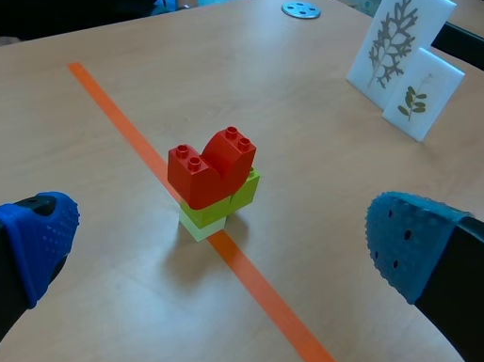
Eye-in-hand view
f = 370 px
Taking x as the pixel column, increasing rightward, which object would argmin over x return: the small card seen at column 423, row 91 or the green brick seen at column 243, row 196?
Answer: The green brick.
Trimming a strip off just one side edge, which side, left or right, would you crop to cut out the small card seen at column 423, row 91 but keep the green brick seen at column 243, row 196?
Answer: Right.
